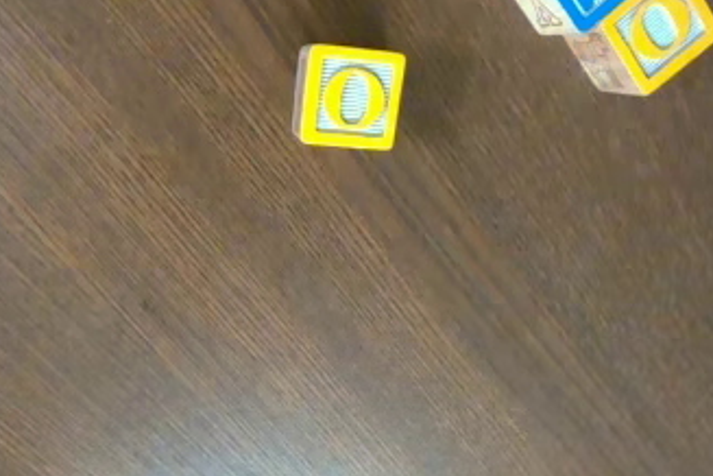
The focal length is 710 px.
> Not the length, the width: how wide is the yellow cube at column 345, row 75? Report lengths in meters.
0.033
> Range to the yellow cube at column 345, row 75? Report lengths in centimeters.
21.8
